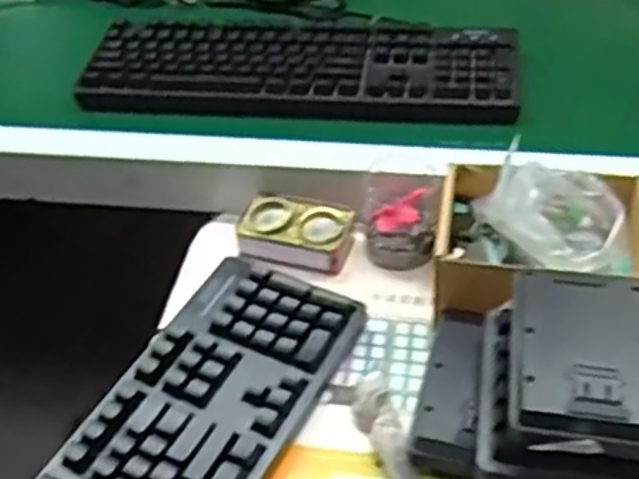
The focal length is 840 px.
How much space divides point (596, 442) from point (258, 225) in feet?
1.217

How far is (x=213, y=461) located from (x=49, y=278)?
124.5 centimetres

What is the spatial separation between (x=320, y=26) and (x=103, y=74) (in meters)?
0.233

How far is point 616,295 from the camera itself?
545mm

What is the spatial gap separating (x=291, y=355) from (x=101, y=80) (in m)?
0.378

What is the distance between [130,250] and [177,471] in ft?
4.050

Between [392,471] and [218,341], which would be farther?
[218,341]

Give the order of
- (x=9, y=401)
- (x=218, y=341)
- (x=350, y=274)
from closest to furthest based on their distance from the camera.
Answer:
(x=218, y=341), (x=350, y=274), (x=9, y=401)

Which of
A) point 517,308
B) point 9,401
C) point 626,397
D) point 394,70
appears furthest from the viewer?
point 9,401

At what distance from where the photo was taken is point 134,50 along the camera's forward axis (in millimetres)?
878

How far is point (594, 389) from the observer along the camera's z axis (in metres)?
0.485

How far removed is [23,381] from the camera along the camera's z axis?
176.0cm

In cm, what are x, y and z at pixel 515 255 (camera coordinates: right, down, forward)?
(16.3, 1.4, 69.5)

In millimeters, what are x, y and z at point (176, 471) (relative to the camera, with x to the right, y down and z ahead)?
(-96, 156, 559)

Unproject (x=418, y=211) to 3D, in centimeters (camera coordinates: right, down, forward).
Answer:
(8.6, -2.4, 72.8)

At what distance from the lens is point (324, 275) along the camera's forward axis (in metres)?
0.727

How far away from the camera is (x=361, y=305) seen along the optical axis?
26.50 inches

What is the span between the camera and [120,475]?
21.76 inches

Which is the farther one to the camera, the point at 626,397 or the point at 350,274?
the point at 350,274

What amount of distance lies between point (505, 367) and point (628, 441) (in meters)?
0.090

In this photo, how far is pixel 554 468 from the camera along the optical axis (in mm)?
495

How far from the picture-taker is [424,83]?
81.5cm
